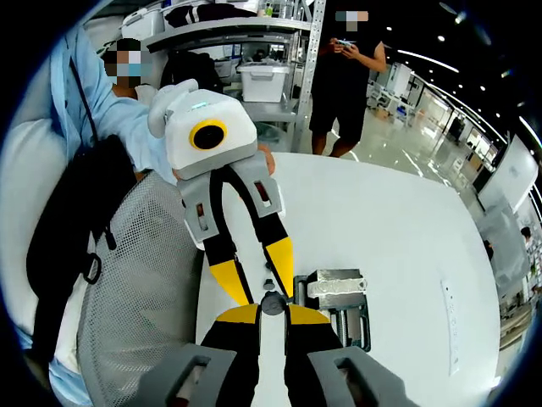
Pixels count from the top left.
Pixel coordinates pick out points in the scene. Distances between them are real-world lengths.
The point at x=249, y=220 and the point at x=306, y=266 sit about 0.15 m from each other.
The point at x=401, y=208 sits 0.43 m from the camera.
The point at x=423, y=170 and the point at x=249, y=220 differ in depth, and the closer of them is the point at x=249, y=220.
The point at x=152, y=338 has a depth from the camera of 0.20 m.
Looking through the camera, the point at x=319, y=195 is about 0.43 m away.
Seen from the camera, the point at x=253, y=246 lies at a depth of 0.33 m.
